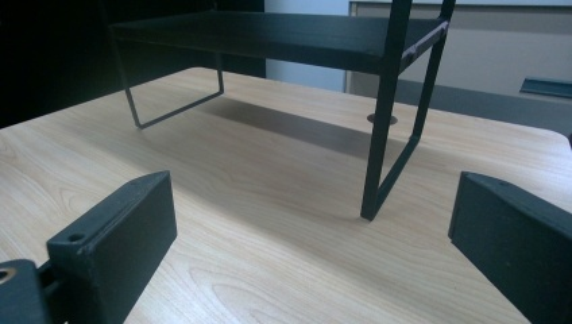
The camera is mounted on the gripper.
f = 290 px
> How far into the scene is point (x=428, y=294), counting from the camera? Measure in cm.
24.9
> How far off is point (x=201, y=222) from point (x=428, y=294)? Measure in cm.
23.7
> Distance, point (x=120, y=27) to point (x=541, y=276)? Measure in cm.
52.0
